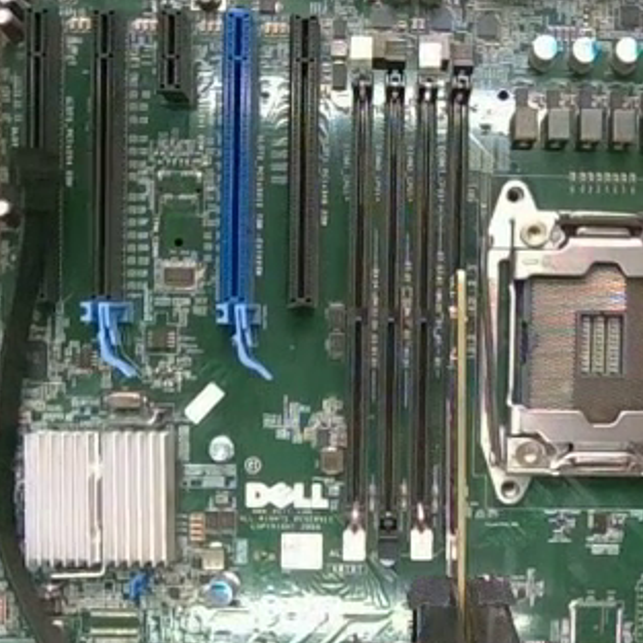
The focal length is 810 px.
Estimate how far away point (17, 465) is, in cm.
25.9
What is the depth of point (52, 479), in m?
0.254
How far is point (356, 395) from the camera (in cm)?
26.0
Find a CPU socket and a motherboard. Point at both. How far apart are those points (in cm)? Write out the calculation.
CPU socket: at (602, 298), depth ≈ 26.1 cm
Motherboard: at (401, 309), depth ≈ 26.0 cm
Difference in the image plane ≈ 6.5 cm
Depth difference = 26.1 - 26.0 = 0.1 cm
Straight-line distance = sqrt(difference in the image plane^2 + depth difference^2) = sqrt(6.5^2 + 0.1^2) = 6.5 cm
